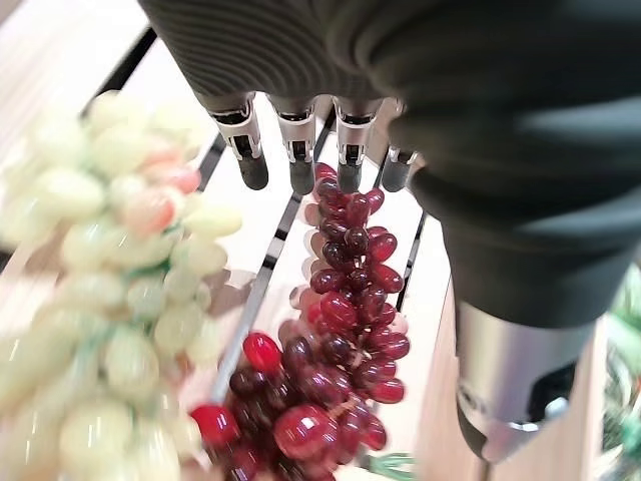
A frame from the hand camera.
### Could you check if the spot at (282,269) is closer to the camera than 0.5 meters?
yes

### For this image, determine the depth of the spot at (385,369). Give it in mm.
218 millimeters

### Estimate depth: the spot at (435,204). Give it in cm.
5.9 centimeters

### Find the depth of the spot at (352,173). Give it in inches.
6.5 inches

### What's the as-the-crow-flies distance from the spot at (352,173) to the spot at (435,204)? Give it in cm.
11.3 centimeters

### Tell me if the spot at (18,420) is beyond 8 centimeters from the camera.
yes

